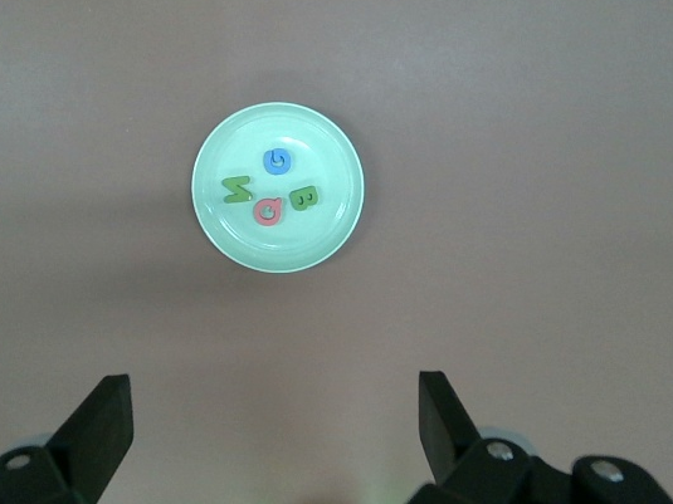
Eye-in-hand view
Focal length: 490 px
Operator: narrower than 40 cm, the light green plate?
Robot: yes
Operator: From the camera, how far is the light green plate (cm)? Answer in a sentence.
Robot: The camera is 58.1 cm from the light green plate.
